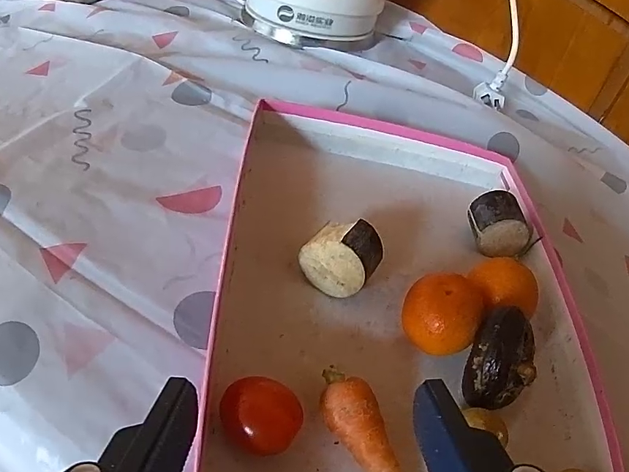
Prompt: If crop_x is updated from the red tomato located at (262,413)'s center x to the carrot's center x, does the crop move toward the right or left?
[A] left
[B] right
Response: B

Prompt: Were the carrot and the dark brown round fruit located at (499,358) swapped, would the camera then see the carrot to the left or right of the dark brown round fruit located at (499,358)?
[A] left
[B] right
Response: B

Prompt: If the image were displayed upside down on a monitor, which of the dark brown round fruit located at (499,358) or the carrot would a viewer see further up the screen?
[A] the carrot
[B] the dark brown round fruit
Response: A

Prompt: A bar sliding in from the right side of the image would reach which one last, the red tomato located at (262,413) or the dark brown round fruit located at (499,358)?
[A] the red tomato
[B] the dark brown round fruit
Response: A

